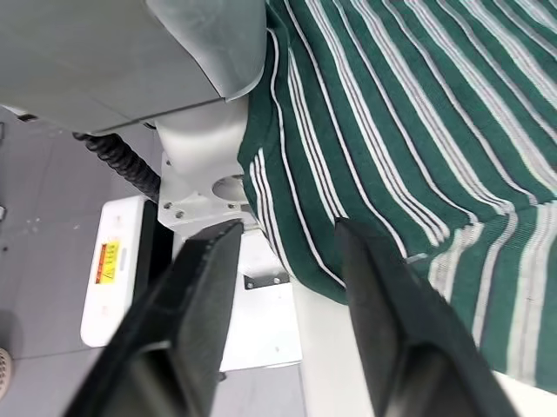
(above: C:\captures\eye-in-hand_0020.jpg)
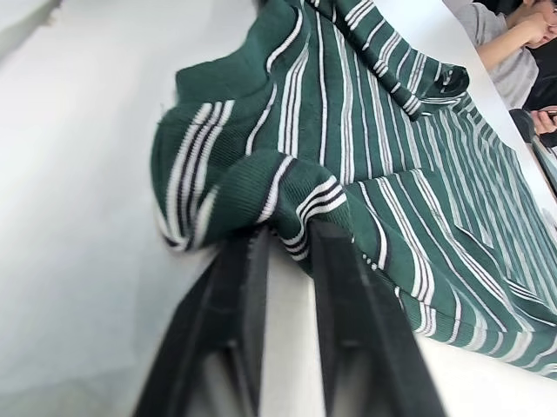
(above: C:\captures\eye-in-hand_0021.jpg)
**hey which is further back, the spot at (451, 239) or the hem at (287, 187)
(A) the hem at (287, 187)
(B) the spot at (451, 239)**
(B)

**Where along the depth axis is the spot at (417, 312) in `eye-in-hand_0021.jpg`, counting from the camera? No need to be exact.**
5 inches

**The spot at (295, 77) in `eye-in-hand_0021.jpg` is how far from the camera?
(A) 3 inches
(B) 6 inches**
(B)

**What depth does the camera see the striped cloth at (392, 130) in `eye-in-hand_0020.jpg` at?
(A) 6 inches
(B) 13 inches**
(A)

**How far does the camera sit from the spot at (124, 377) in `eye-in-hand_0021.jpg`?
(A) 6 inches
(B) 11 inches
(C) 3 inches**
(C)

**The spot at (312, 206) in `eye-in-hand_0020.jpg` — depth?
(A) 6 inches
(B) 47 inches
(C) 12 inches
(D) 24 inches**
(A)

